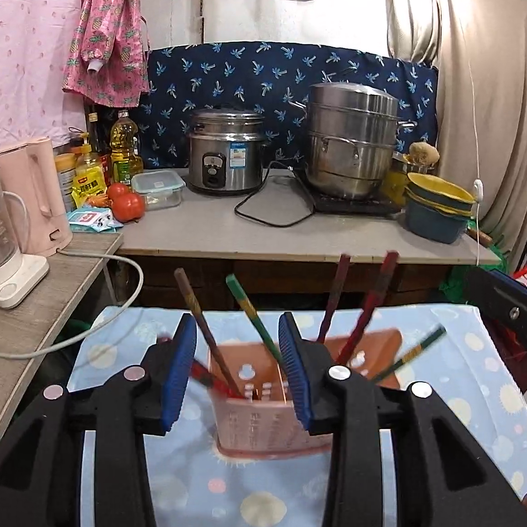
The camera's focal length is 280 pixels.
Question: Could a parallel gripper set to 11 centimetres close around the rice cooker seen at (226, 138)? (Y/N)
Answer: N

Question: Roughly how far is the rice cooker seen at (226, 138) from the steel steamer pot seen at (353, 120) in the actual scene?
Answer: Close to 36 centimetres.

